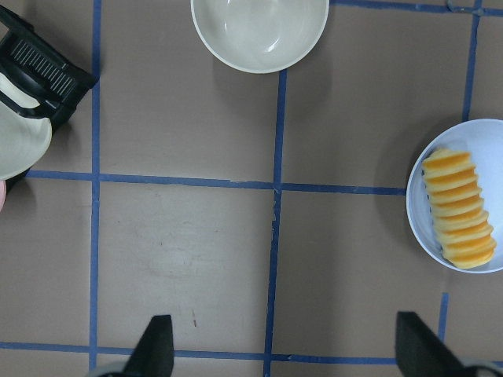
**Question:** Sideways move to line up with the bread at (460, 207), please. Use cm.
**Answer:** right by 23.9 centimeters

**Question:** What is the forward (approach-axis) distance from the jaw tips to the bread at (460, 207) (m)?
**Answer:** 0.292 meters

